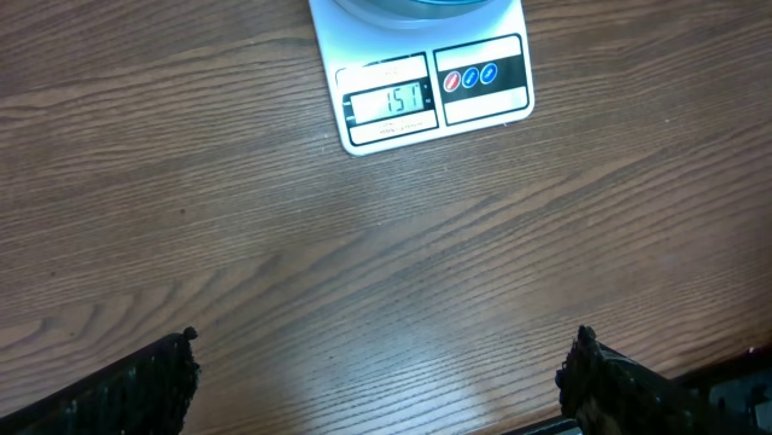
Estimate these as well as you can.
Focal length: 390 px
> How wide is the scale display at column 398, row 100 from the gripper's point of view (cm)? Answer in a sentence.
The span of the scale display at column 398, row 100 from edge to edge is 2.1 cm.
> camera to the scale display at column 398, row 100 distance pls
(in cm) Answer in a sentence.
Looking through the camera, the scale display at column 398, row 100 is about 29.2 cm away.
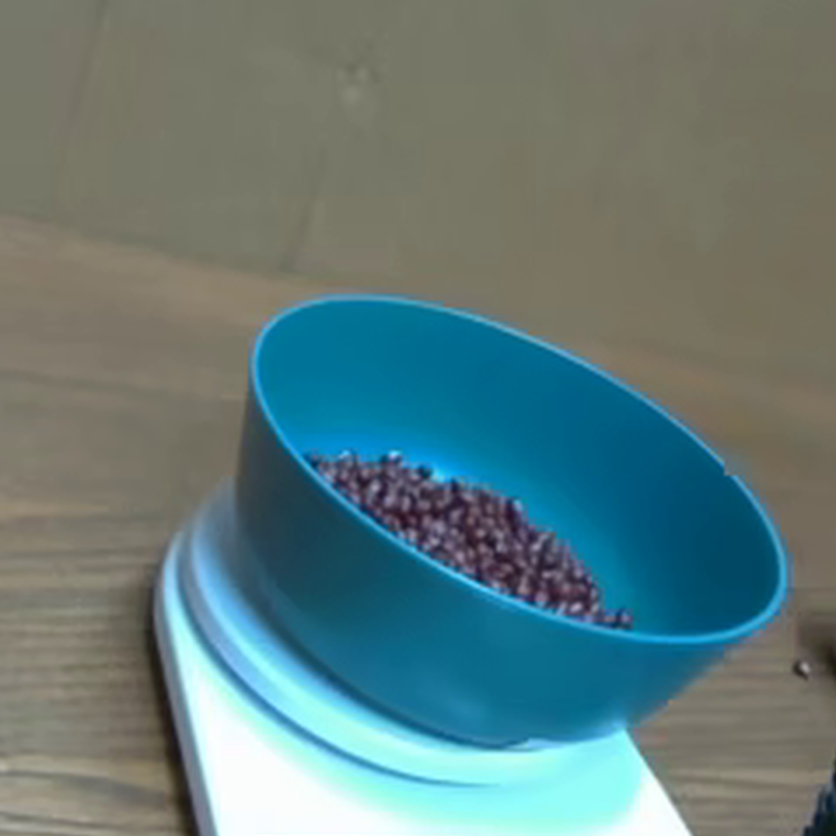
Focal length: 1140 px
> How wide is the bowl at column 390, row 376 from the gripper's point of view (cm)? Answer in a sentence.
The span of the bowl at column 390, row 376 from edge to edge is 13.4 cm.
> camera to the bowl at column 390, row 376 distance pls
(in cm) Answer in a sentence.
Looking through the camera, the bowl at column 390, row 376 is about 40.7 cm away.
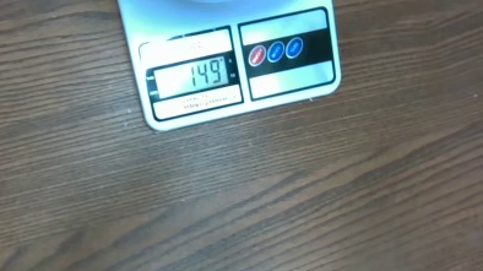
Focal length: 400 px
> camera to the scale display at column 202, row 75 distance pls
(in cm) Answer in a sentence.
Looking through the camera, the scale display at column 202, row 75 is about 29.3 cm away.
